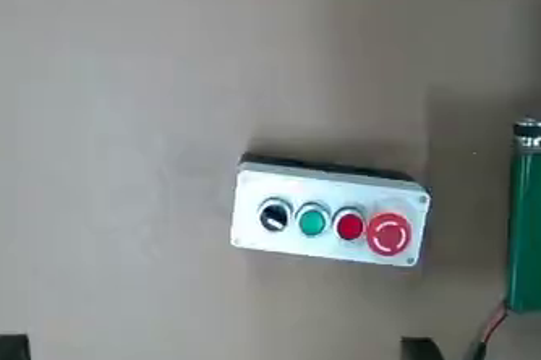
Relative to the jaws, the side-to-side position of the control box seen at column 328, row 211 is 67 millimeters right.
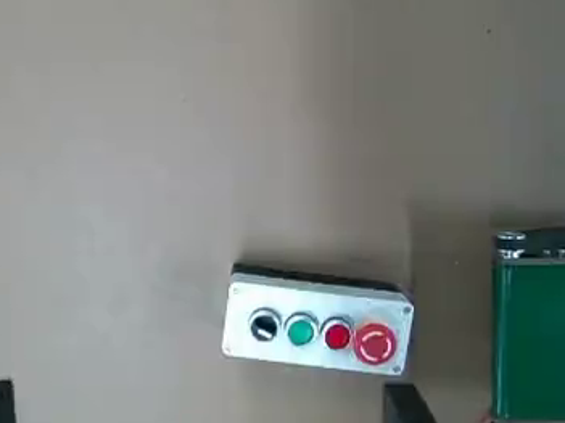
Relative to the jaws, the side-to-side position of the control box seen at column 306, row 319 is 65 millimeters right.
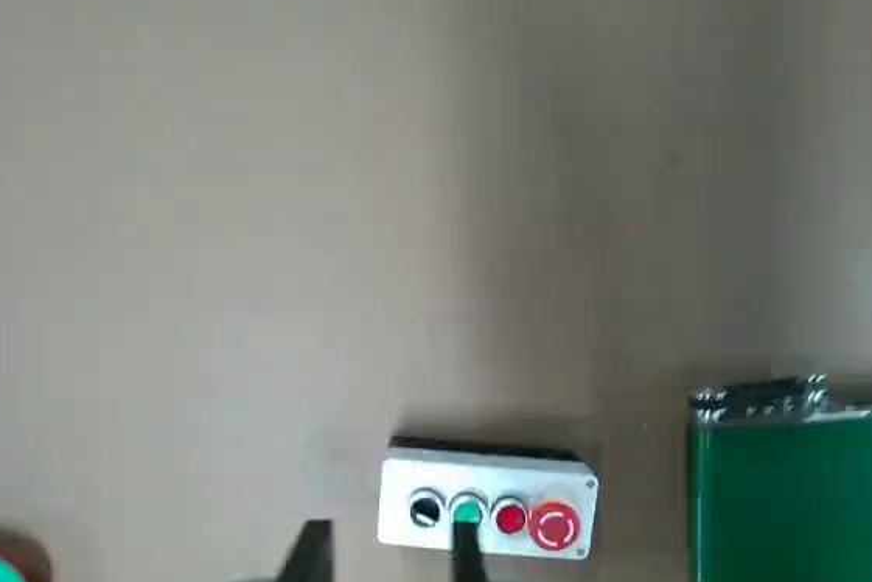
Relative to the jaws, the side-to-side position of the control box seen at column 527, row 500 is 84 millimeters right.
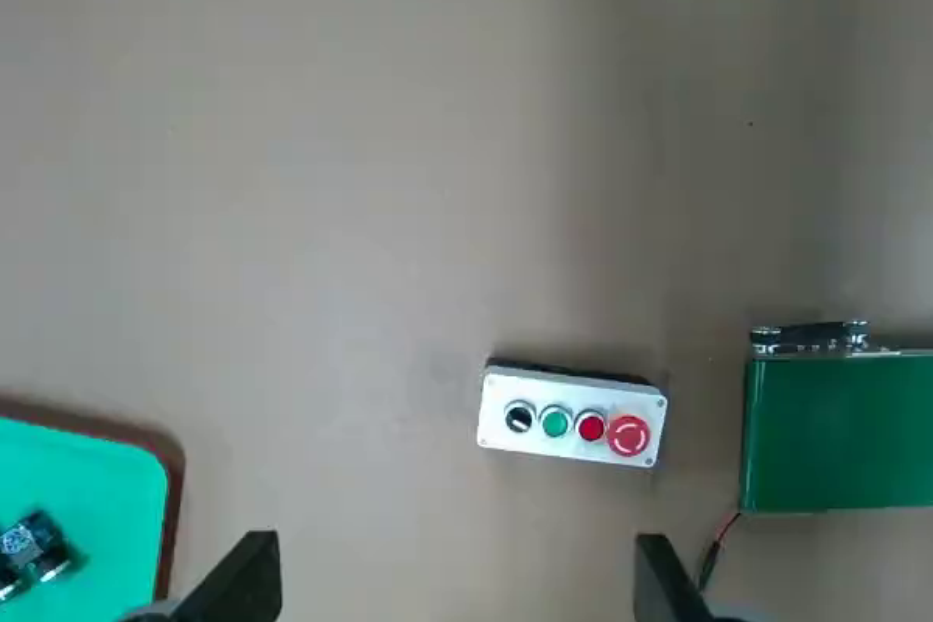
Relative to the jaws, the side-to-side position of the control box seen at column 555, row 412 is 58 millimeters right.
